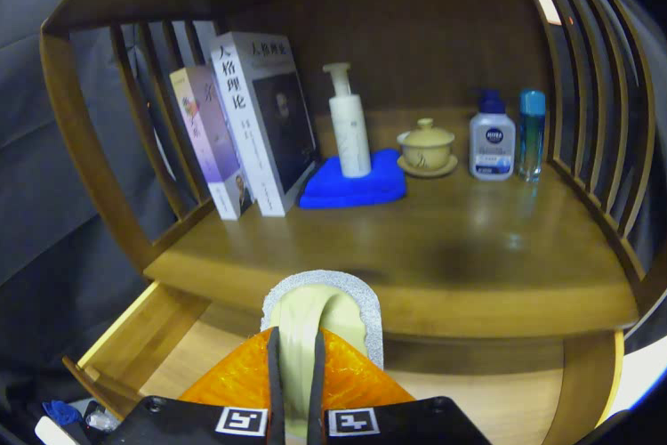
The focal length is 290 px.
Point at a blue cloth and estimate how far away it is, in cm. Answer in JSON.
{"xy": [333, 191], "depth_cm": 36.7}
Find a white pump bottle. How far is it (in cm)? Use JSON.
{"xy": [345, 107], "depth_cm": 35.1}
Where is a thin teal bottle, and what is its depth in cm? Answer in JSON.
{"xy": [531, 135], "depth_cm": 27.4}
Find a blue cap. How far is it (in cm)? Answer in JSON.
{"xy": [531, 95], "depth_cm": 24.2}
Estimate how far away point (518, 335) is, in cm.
15.1
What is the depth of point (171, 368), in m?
0.30
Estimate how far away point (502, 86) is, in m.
0.32
